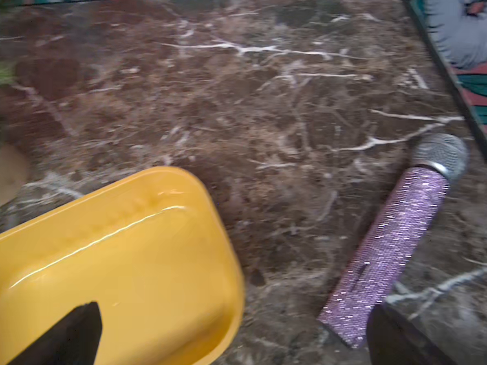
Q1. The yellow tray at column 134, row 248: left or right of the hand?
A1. left

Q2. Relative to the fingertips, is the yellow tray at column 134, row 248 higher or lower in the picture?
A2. higher

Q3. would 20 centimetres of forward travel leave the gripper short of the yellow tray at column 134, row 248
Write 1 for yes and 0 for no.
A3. 0

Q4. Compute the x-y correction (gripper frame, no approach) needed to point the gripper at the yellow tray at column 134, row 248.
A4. 10.7 centimetres to the left, then 12.1 centimetres down

